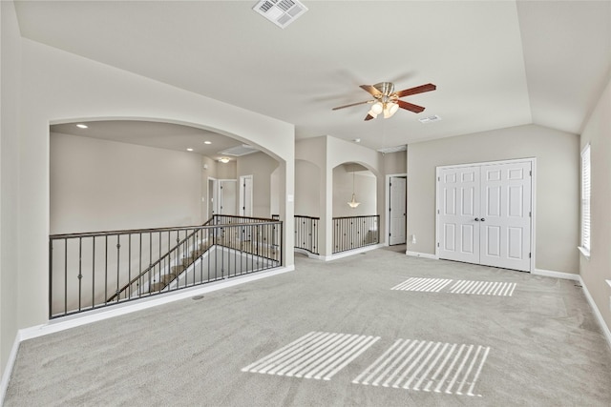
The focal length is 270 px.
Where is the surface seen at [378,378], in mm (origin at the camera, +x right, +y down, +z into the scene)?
(560, 1347, 2088)

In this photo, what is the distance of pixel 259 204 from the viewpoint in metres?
9.01

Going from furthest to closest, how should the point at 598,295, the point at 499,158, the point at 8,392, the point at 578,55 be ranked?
the point at 499,158, the point at 598,295, the point at 578,55, the point at 8,392

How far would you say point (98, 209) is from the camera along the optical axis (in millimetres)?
6398

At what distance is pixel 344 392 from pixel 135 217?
6.97m

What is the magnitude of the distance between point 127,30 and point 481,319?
187 inches

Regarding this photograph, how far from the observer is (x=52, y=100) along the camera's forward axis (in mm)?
2787

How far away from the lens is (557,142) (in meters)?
4.96

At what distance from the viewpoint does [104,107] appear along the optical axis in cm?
312

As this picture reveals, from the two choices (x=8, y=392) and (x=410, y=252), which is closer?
(x=8, y=392)

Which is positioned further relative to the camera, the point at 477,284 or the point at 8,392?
the point at 477,284

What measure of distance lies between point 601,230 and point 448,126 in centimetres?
309

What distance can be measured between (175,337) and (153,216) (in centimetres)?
555

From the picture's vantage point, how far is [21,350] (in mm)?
2436

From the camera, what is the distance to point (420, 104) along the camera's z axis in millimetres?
4250

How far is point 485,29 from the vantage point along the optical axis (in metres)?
2.37

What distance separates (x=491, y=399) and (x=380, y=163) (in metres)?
6.89

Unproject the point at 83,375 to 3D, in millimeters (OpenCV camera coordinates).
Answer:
(-1719, 1331, 2109)

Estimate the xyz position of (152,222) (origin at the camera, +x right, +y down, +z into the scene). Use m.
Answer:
(-4.14, 0.52, 7.36)

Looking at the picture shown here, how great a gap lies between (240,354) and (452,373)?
1.76 metres

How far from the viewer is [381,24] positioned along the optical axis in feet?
7.63

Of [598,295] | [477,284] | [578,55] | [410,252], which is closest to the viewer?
[578,55]

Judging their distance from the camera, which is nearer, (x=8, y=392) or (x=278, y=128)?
(x=8, y=392)
